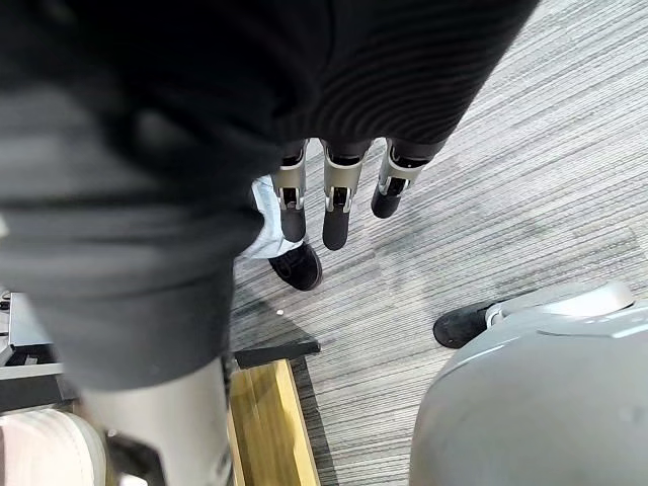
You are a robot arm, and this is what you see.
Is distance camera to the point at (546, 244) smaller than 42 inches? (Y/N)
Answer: Y
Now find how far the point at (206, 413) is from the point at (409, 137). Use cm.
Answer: I get 8.9 centimetres.
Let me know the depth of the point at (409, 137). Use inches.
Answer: Estimated at 3.6 inches.
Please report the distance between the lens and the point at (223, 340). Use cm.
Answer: Depth: 6.6 centimetres.
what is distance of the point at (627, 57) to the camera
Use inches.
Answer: Its depth is about 18.6 inches.
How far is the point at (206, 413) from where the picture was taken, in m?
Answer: It's 0.064 metres away.
